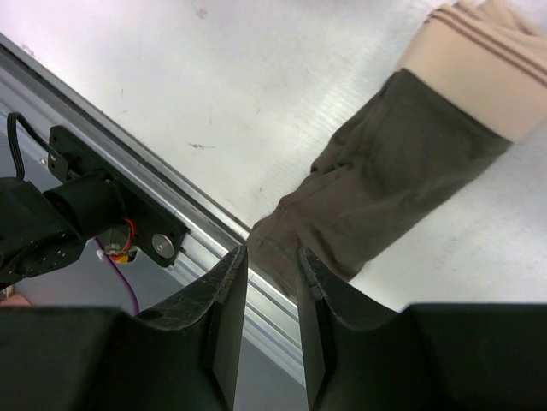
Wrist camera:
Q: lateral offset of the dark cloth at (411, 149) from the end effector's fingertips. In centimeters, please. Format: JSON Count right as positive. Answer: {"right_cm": 8.1}
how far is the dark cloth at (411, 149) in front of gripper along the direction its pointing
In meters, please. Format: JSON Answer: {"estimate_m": 0.062}
